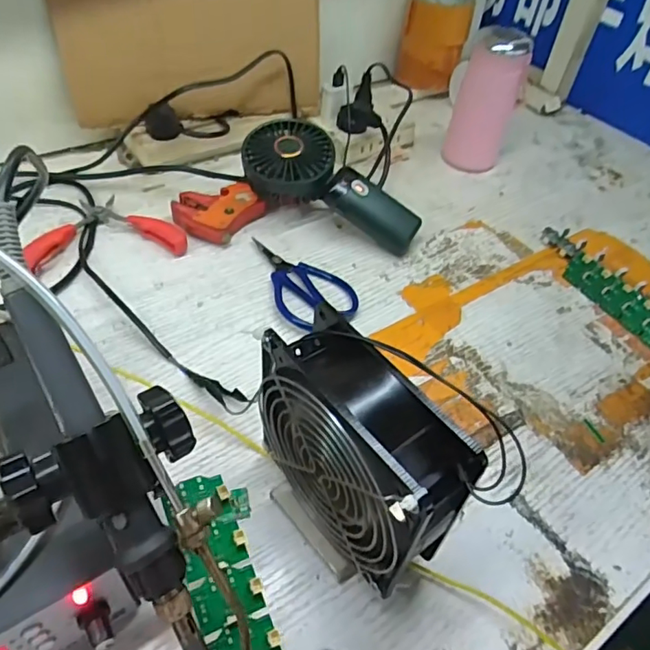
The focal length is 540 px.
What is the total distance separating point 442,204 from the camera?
56.7 centimetres

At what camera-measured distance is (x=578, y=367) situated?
436mm

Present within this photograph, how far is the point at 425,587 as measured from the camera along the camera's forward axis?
315mm

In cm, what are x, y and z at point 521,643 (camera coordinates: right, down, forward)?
(10.9, 17.6, 29.8)

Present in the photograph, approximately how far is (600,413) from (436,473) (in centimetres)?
21.6

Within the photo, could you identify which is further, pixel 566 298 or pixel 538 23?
pixel 538 23

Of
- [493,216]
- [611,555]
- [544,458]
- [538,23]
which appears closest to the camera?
[611,555]

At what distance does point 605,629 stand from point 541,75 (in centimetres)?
68.9

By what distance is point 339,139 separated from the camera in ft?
1.967

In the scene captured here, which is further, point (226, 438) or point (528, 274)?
point (528, 274)

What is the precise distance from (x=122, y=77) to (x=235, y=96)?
113 mm

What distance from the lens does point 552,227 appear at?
54.8 cm

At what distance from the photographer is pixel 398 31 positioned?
69.7cm

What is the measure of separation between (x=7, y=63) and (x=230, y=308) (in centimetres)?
33.1

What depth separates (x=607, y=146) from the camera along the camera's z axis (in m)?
0.678

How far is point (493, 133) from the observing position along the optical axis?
601mm

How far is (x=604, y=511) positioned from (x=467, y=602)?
0.118 meters

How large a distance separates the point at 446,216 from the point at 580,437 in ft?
0.854

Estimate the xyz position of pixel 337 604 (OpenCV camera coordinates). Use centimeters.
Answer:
(0.7, 15.8, 30.5)

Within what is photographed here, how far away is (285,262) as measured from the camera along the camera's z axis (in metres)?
0.485

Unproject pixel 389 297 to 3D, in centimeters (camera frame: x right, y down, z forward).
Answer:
(5.7, -2.4, 47.4)

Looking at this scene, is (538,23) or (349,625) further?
(538,23)

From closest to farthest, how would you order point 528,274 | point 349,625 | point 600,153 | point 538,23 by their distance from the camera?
point 349,625 → point 528,274 → point 600,153 → point 538,23
